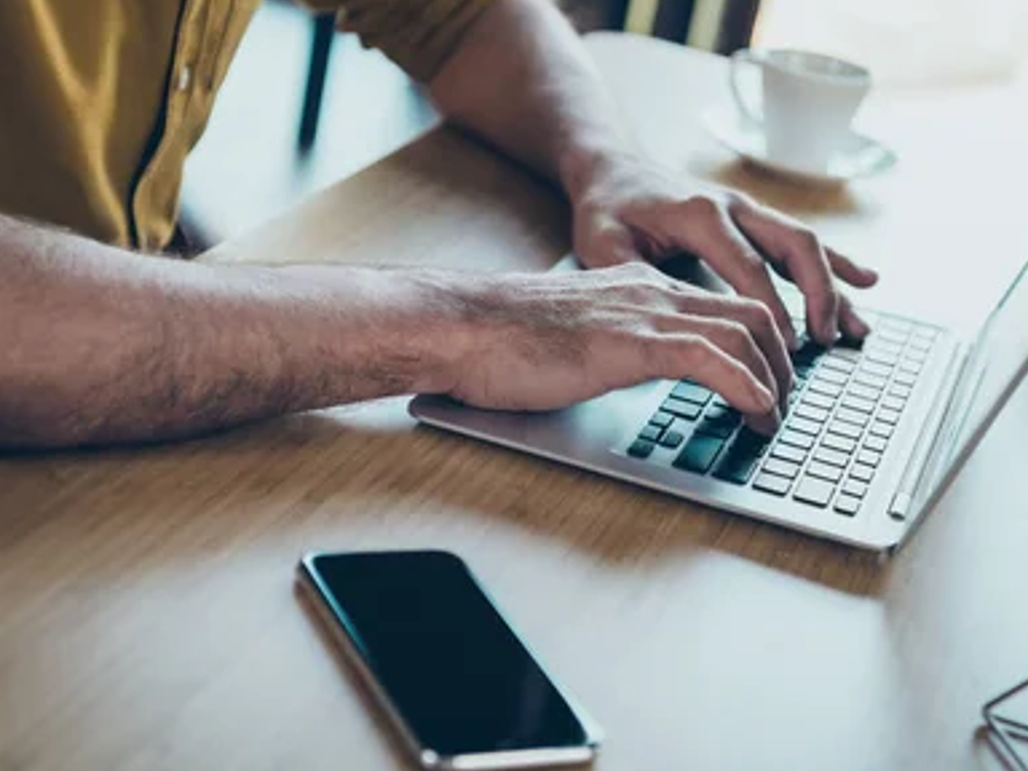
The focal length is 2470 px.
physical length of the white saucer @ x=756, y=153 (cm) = 12.8
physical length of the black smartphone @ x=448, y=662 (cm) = 14.1
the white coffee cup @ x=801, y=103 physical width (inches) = 3.7
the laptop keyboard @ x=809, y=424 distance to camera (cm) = 124.7
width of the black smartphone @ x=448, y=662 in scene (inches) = 2.6
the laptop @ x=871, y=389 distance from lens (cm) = 130.2
